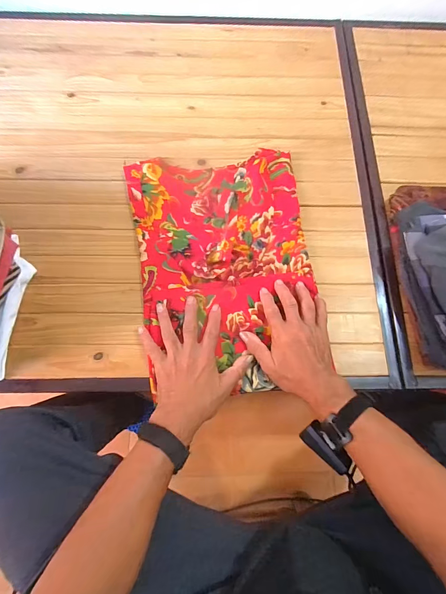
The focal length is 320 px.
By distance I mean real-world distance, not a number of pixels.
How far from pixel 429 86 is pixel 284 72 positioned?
289mm

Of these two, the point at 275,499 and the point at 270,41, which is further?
the point at 275,499

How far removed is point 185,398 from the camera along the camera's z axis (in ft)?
1.37

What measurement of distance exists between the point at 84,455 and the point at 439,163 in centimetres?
81.6

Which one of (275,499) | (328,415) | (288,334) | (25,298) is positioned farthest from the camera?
(275,499)

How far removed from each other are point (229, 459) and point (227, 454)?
0.042 feet

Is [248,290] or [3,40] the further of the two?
[3,40]

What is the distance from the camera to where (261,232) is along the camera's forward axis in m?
0.54

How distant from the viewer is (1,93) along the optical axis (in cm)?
63.4

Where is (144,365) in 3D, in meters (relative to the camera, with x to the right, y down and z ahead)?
(-0.119, 0.104, 0.486)

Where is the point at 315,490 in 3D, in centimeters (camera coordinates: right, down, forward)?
(22.2, 46.8, 76.9)

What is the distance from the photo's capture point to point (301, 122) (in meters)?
0.63

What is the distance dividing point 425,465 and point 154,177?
54.5 cm

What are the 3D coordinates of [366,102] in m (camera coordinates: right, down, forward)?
(0.290, -0.392, 0.644)

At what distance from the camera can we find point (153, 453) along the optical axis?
371mm

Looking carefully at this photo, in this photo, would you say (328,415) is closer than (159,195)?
Yes

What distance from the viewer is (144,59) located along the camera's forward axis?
666 mm

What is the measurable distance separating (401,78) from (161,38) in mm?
505

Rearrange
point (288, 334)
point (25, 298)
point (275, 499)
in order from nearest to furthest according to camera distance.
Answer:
1. point (288, 334)
2. point (25, 298)
3. point (275, 499)

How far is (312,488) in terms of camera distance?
77.4 centimetres

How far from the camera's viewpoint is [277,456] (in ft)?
2.67

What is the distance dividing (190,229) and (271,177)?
0.18 metres

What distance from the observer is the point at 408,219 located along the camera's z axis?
0.53 metres
